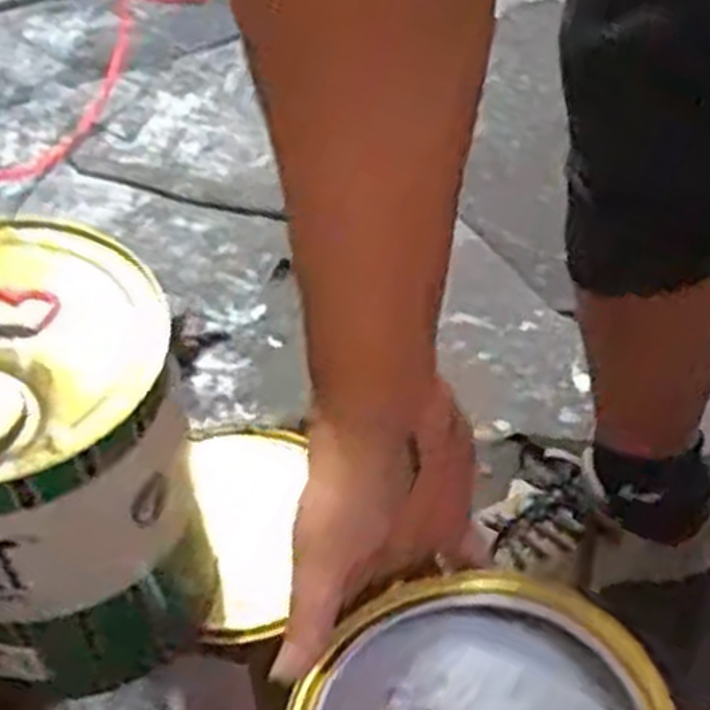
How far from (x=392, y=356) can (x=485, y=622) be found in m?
0.139

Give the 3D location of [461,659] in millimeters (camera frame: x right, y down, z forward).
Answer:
(48, 137, 486)

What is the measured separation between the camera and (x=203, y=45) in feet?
4.642

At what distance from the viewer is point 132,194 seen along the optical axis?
123.6cm

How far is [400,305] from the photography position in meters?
0.446

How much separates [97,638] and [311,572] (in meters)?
0.197

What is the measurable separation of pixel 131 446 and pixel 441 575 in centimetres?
15.4

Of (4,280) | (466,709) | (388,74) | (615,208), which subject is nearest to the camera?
(388,74)

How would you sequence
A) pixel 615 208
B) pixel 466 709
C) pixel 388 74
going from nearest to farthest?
pixel 388 74, pixel 466 709, pixel 615 208

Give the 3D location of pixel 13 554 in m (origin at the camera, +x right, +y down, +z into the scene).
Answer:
(-0.155, 0.091, 0.507)

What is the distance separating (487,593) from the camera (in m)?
0.508

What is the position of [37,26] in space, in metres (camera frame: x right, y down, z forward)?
(-0.398, -0.410, 1.471)

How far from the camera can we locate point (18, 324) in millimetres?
532

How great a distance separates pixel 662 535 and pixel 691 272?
0.952 ft

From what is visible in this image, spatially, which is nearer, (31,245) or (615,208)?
(31,245)

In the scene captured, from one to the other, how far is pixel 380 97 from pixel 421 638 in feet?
0.774

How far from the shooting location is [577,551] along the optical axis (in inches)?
30.95

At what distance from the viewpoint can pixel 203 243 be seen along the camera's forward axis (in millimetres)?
1174

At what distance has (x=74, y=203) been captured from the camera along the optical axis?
1232 mm

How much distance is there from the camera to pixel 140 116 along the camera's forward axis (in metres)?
1.339

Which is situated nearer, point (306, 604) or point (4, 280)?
point (306, 604)

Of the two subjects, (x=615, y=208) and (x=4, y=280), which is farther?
(x=615, y=208)
